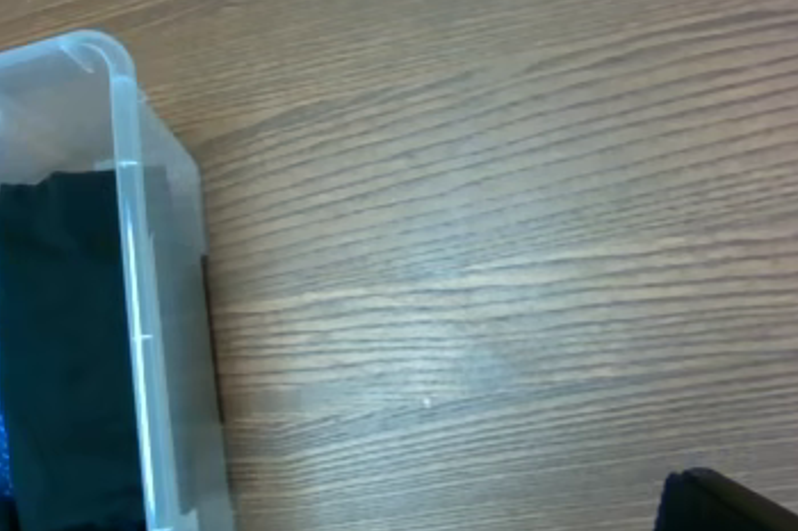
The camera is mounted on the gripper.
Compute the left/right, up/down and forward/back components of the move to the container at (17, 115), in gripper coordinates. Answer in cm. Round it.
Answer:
Left 16 cm; down 4 cm; forward 32 cm.
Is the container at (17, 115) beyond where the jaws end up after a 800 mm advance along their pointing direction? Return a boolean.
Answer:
False
